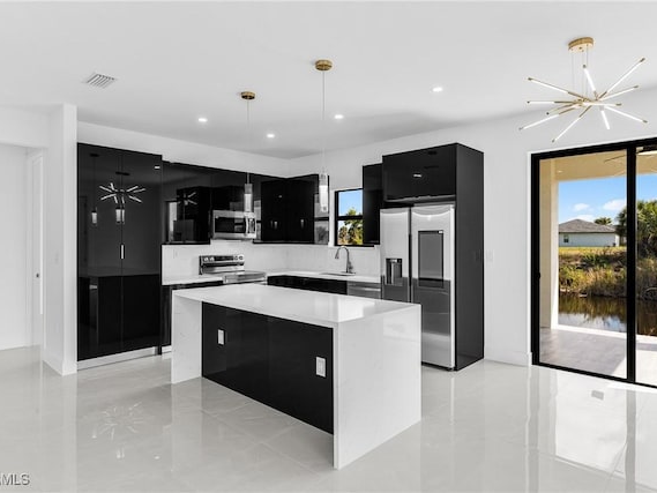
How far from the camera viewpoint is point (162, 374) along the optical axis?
4.37 m

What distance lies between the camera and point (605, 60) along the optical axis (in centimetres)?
336

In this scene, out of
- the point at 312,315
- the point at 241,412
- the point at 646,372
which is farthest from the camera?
the point at 646,372

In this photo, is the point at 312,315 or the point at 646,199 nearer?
the point at 312,315

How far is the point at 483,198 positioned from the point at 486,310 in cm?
130

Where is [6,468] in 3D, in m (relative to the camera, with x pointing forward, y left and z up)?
(2.56, 1.92, -1.32)

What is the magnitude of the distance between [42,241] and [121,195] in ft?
3.97

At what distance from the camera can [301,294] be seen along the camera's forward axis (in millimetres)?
3863

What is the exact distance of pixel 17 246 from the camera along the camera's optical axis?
213 inches

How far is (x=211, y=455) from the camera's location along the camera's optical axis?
275 centimetres

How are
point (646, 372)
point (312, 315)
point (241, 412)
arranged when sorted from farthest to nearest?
point (646, 372), point (241, 412), point (312, 315)

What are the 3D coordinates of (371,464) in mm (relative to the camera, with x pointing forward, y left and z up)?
(2671, -260, -1334)

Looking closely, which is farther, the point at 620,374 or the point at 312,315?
the point at 620,374

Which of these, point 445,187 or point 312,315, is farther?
point 445,187

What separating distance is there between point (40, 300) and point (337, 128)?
13.6 ft

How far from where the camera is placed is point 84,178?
4.51 m

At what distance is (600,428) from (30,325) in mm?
6231

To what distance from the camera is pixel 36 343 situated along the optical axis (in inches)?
217

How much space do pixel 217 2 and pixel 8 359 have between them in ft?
15.3

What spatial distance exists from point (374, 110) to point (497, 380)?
9.78 ft

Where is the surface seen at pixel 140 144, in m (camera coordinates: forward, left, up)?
(5.49, 2.39, 1.29)

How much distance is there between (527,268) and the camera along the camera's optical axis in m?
4.76

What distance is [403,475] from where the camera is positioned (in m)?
2.54
